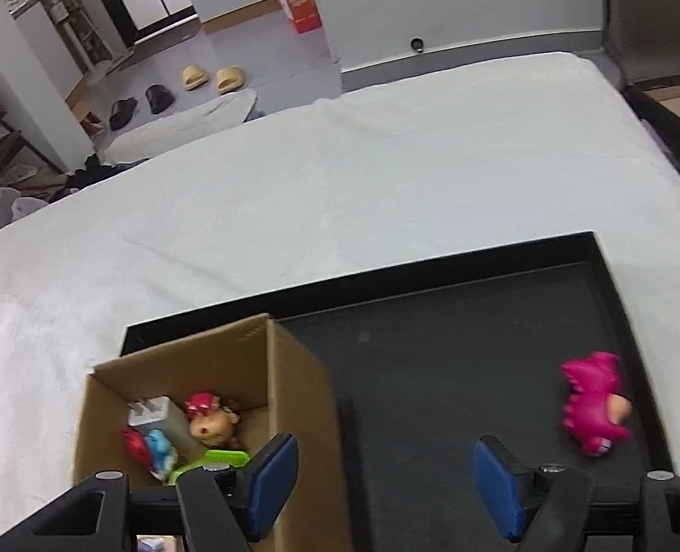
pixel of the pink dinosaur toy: <593, 403>
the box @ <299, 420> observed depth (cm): 25.1
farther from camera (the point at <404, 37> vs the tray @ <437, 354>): point at <404, 37>
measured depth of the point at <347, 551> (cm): 25.3
